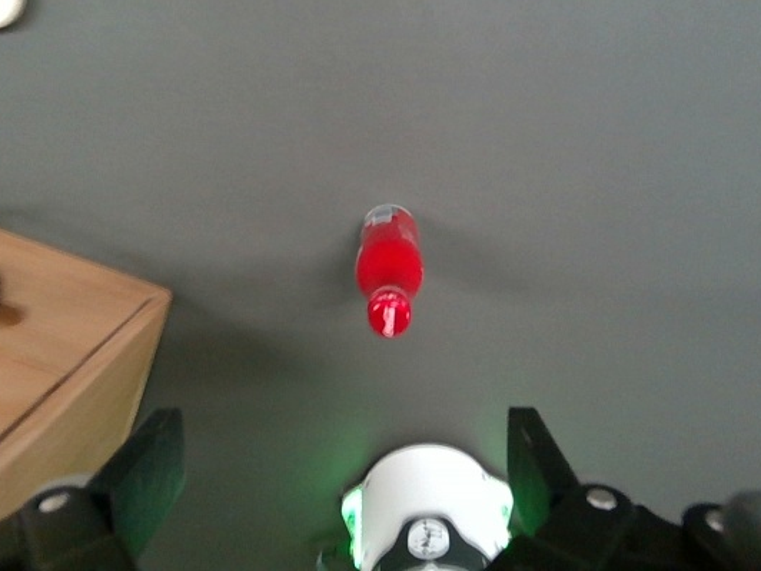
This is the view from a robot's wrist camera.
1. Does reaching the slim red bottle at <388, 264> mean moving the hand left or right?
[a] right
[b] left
[a] right
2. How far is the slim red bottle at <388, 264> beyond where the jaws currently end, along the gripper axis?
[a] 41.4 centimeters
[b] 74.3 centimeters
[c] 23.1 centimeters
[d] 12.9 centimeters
[c] 23.1 centimeters
